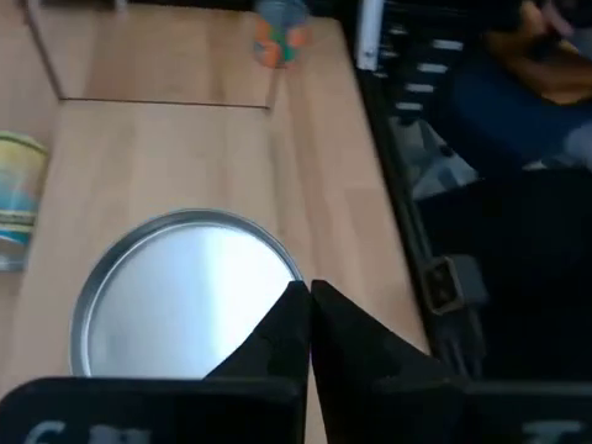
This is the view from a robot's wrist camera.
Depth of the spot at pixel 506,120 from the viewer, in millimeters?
924 millimeters
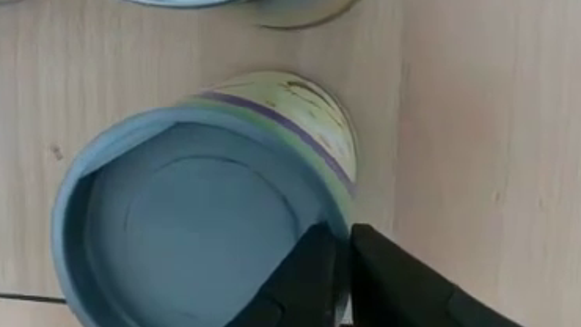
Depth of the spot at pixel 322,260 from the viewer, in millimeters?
83 millimeters
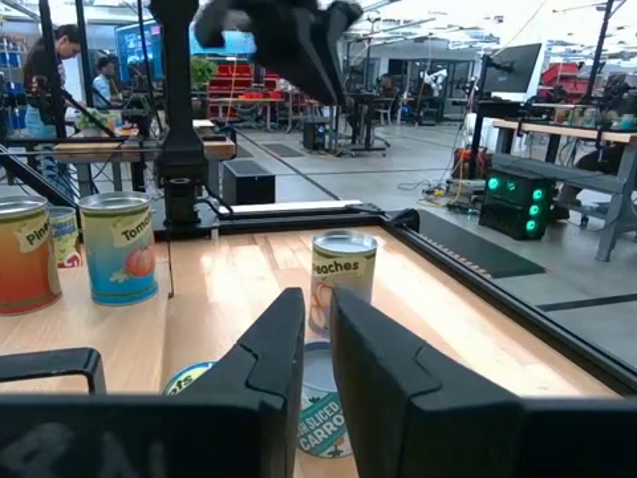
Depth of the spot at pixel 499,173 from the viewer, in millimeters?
3321 millimeters
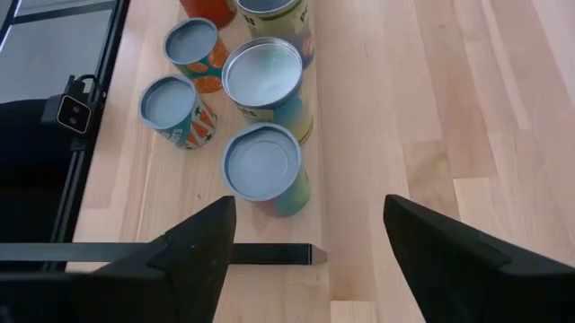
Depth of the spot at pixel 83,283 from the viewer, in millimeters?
36 millimeters
